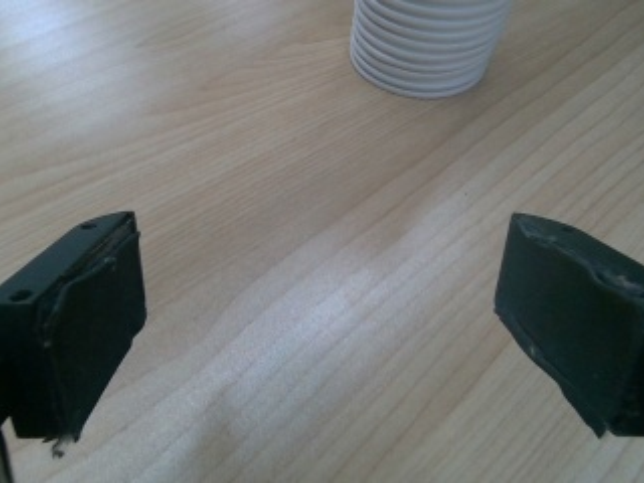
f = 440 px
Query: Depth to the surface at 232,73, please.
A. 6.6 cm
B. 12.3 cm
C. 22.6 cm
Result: C. 22.6 cm
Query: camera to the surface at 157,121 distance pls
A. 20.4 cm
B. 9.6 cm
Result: A. 20.4 cm
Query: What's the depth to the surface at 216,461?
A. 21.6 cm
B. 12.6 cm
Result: B. 12.6 cm
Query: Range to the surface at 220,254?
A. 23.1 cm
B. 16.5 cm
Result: B. 16.5 cm
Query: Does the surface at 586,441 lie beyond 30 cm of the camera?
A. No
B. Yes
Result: A. No
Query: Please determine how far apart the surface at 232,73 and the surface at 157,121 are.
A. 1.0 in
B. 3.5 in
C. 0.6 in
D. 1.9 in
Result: D. 1.9 in
